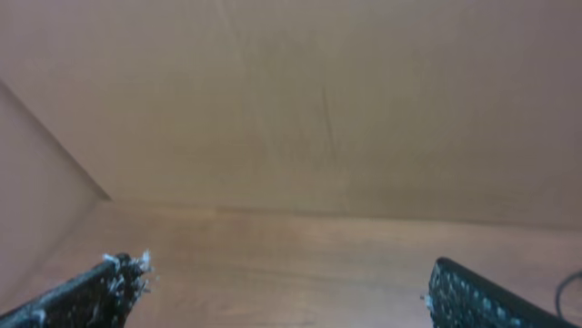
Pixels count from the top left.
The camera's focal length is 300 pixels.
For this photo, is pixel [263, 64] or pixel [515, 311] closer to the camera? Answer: pixel [515, 311]
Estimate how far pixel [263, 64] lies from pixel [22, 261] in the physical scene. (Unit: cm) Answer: 93.3cm
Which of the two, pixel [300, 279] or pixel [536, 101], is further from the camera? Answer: pixel [300, 279]
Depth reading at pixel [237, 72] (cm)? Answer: 53.6cm
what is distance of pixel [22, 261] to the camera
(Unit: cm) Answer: 85.6cm
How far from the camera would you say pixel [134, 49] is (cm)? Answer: 56.3cm
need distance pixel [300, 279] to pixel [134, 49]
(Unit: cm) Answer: 57.2cm
